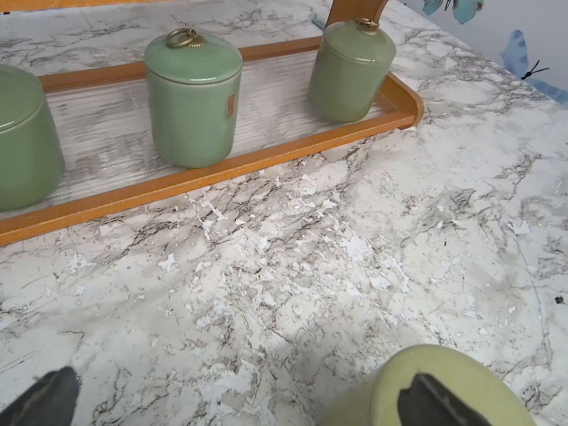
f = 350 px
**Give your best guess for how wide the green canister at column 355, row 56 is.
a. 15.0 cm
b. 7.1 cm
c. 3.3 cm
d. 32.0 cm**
b

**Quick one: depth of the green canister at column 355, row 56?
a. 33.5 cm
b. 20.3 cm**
a

